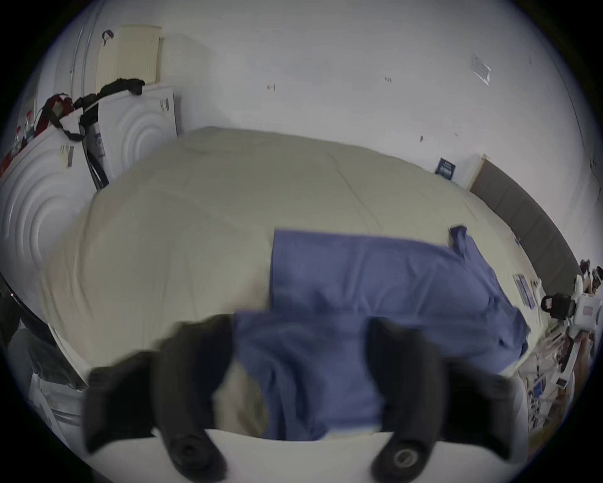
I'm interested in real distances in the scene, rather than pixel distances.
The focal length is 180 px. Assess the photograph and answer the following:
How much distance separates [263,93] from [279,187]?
0.823m

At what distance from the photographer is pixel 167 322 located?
0.168m

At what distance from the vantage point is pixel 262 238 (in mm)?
288

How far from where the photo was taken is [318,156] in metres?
0.609

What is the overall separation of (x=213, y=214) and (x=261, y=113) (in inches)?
35.29

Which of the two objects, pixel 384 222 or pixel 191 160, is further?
pixel 191 160

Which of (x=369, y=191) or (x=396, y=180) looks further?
(x=396, y=180)

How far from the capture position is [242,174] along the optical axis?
43.1 cm

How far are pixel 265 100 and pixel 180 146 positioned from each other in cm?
56.5

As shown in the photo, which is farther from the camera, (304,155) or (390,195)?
(304,155)

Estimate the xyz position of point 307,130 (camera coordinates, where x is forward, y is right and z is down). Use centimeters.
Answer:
(92.4, 3.2, -66.6)

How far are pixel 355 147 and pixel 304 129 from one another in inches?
12.88

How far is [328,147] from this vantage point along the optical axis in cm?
73.6

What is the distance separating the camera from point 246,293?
21.9 cm

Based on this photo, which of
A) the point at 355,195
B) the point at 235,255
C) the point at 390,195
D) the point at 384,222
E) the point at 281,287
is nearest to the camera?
the point at 281,287

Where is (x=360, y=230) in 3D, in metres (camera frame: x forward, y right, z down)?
(0.341, 0.116, -0.024)

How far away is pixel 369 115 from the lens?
829 millimetres

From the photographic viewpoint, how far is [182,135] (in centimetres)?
69.1

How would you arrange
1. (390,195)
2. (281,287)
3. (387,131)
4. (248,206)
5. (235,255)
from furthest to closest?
(387,131)
(390,195)
(248,206)
(235,255)
(281,287)

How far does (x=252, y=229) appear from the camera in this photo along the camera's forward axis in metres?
0.299

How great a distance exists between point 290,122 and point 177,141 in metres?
0.632

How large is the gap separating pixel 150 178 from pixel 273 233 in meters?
0.444

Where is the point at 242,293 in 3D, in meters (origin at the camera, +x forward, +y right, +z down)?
(0.218, -0.077, 0.067)
